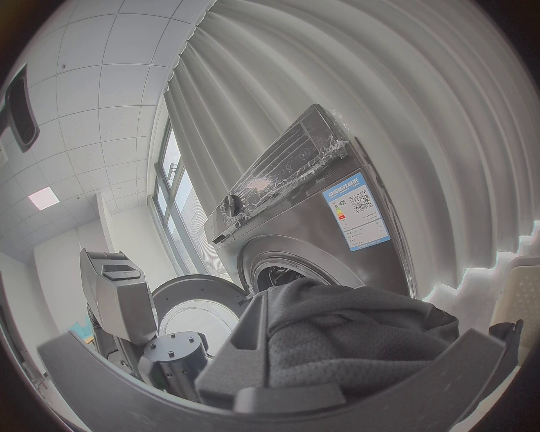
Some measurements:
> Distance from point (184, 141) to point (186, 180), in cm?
Somewhere around 93.3 centimetres.
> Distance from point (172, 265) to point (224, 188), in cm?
Somewhere around 337.6 centimetres.
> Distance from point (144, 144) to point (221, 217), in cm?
Somewhere around 282.0 centimetres.
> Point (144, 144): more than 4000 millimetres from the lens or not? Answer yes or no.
No.
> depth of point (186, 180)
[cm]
About 202.6 centimetres.
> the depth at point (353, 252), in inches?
Point (353, 252) sits about 8.7 inches away.
